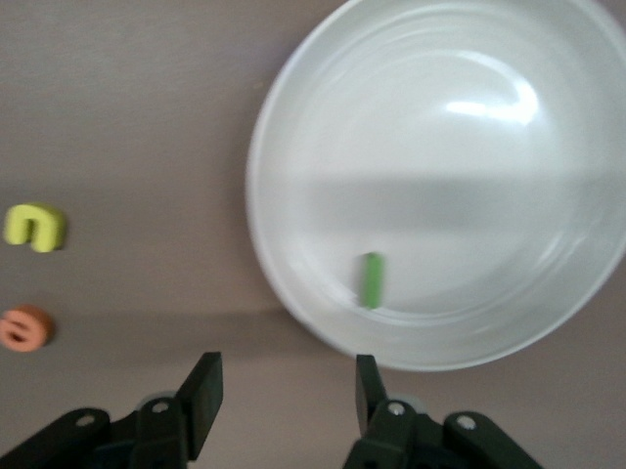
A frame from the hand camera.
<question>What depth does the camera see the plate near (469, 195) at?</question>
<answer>The z-distance from the camera to the plate near (469, 195) is 20.7 cm.</answer>
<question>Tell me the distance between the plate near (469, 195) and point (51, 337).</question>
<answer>Going straight from the plate near (469, 195) to point (51, 337) covers 25.8 cm.</answer>
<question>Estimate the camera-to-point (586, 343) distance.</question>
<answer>In this image, the depth of point (586, 343) is roughly 23.9 cm.</answer>
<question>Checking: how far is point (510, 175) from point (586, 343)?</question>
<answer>The direct distance between point (510, 175) and point (586, 343) works out to 12.6 cm.</answer>
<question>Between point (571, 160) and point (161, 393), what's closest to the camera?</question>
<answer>Looking at point (571, 160) and point (161, 393), the camera sits closer to point (571, 160).</answer>
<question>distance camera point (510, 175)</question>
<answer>Point (510, 175) is at a depth of 20.4 cm.</answer>
